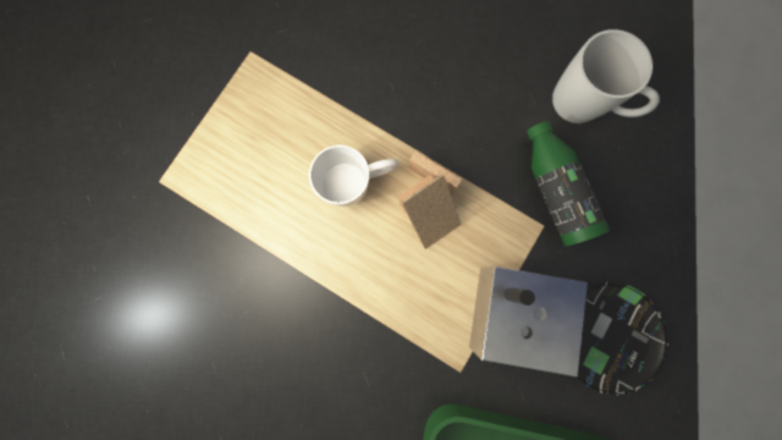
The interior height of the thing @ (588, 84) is 3.7 inches.
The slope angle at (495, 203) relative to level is 1 degree.
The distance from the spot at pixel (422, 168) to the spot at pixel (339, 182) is 4.7 inches.
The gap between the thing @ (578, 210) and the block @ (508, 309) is 1.8 inches.
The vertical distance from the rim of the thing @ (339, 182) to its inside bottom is 2.3 inches.
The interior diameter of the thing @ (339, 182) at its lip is 2.8 inches.
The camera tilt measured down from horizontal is 83 degrees.
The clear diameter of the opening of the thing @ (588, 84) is 3.1 inches.
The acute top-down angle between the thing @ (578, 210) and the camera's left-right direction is 69 degrees.
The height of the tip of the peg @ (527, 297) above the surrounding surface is 2.3 inches.
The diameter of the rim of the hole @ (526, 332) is 0.6 inches.
